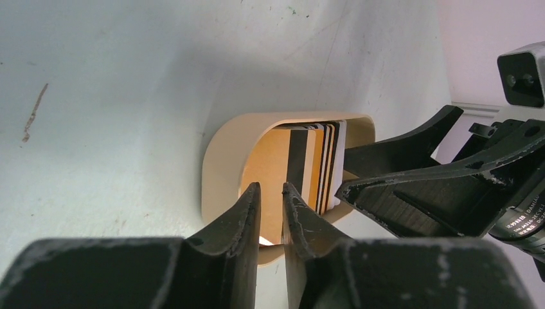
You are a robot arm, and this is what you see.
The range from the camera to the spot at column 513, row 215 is 18.6 centimeters.
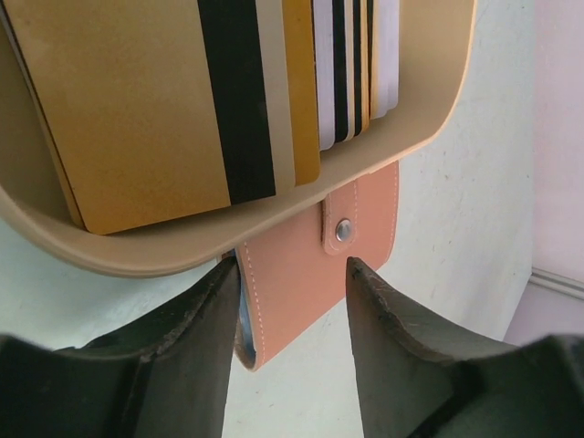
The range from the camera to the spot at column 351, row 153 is 14.6 centimeters.
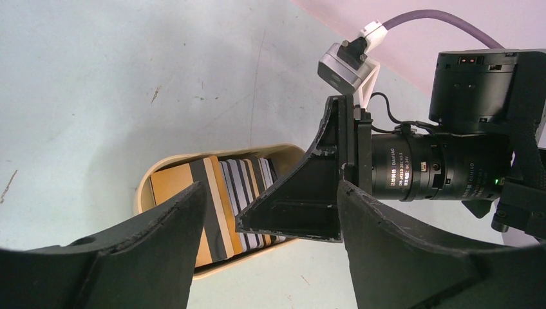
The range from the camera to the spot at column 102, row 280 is 6.0 centimeters.
